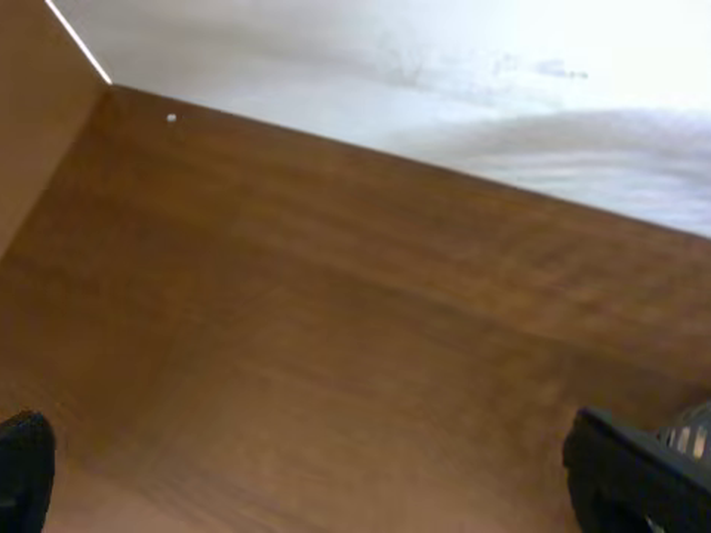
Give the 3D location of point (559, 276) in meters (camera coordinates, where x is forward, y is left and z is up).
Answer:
(0.496, -0.205, -0.010)

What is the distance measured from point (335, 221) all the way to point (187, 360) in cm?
21.6

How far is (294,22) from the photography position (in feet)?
1.38

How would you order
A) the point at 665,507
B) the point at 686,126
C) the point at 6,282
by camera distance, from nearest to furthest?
1. the point at 665,507
2. the point at 686,126
3. the point at 6,282

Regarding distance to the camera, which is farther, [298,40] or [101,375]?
[101,375]

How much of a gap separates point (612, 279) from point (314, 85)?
0.36m

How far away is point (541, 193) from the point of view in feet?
1.73

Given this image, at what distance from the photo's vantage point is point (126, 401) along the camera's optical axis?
478 millimetres

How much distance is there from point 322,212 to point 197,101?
0.23 m

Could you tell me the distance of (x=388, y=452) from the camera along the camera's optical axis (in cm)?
44.8

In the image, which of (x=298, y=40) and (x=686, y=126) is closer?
(x=686, y=126)

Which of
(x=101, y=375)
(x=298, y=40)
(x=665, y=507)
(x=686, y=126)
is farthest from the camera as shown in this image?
(x=101, y=375)

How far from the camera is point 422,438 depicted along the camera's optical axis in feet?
1.48

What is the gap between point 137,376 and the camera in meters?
0.49

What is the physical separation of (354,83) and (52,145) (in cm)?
38.9

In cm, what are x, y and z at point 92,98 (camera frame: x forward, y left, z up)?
(61.1, 34.6, 22.1)

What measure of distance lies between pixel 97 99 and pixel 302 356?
17.61 inches

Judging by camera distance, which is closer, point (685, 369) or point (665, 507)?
point (665, 507)

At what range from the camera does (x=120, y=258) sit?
1.757 ft

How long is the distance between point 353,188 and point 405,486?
0.31 m

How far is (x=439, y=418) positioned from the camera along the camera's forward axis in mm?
456

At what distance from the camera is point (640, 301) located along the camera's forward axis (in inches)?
18.96

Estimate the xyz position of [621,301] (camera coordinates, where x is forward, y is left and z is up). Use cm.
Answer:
(48.3, -26.0, -3.4)
